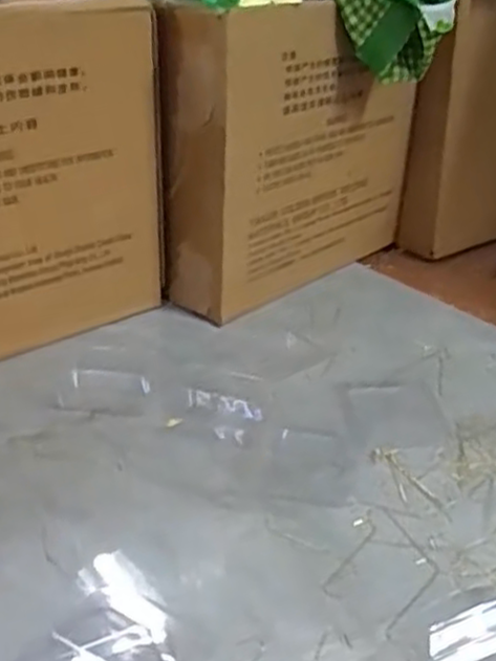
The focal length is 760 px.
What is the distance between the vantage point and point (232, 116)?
1.935 ft

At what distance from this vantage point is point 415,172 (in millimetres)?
823

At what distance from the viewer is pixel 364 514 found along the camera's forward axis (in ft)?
1.619

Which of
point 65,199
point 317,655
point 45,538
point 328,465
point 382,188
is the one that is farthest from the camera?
point 382,188

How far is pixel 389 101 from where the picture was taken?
0.746 meters

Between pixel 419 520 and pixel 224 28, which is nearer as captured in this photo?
pixel 419 520

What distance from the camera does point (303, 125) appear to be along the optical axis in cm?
65.9

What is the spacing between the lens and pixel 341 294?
0.760m

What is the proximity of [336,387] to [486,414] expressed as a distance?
116 millimetres

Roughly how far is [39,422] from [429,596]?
291 millimetres

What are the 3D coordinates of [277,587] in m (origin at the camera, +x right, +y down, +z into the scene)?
(0.017, 0.142, 0.443)

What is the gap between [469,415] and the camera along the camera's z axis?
0.585m

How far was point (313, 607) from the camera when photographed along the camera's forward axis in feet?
1.419

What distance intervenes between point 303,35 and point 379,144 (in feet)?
0.595

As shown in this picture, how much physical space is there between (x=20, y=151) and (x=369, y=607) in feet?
1.289

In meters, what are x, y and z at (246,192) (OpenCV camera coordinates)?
(-0.001, -0.119, 0.640)

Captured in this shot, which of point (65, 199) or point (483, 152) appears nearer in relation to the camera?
point (65, 199)

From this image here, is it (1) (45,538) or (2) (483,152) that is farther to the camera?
(2) (483,152)

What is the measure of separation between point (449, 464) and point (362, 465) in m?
0.062

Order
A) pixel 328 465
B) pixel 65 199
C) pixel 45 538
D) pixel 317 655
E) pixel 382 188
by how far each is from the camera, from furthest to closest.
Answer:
pixel 382 188
pixel 65 199
pixel 328 465
pixel 45 538
pixel 317 655

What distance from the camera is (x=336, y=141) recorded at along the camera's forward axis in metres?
0.705

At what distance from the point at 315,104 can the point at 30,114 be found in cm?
24.8

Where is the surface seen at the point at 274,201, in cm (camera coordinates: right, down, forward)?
(2.4, -11.6, 67.1)
